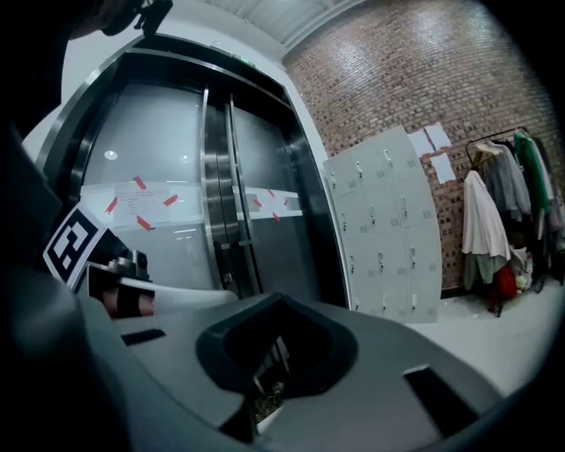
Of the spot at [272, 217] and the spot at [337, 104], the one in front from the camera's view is the spot at [272, 217].
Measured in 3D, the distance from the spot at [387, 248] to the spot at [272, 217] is 105.6 cm.
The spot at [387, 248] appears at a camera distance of 100.0 cm.
